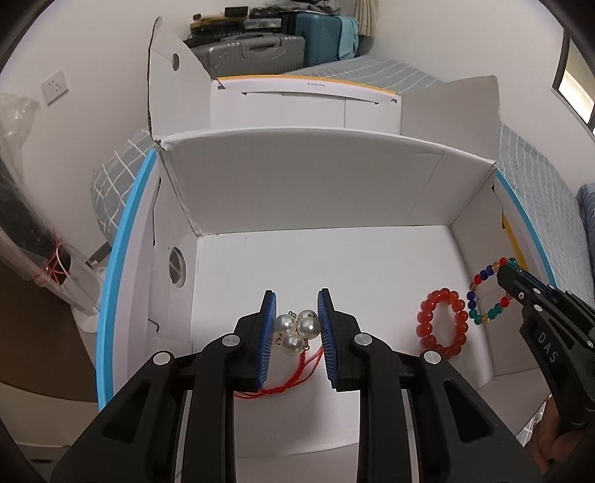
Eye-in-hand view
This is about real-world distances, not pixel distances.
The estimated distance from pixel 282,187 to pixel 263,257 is 7.4 cm.
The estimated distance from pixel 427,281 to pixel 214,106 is 39.4 cm.
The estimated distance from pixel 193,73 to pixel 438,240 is 37.2 cm.
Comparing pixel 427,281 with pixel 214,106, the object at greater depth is pixel 214,106.
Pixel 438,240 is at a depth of 25.6 cm.
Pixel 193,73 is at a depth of 19.7 cm.
